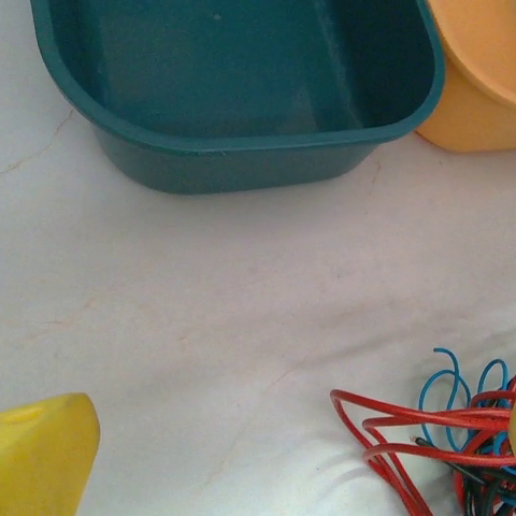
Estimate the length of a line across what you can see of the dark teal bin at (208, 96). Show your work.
Real size ≈ 14.4 cm
Edge pixels: (67, 96), (438, 96)
Apparent size = 438 − 67 = 371 px
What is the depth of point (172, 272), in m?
0.19
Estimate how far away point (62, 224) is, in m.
0.19
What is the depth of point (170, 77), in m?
0.22
